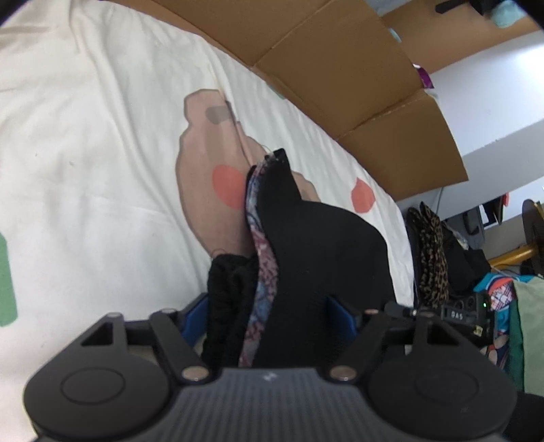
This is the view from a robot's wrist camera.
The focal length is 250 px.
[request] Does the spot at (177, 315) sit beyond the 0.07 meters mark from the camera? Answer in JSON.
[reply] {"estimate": true}
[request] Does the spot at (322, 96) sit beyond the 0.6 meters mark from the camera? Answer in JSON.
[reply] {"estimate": false}
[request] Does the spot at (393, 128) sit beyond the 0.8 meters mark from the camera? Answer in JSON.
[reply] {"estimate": false}
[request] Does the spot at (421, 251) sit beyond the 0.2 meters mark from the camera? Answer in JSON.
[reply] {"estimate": true}
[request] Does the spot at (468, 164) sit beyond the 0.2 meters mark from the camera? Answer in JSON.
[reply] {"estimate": true}
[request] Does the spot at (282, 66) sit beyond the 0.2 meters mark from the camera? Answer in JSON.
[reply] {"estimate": true}
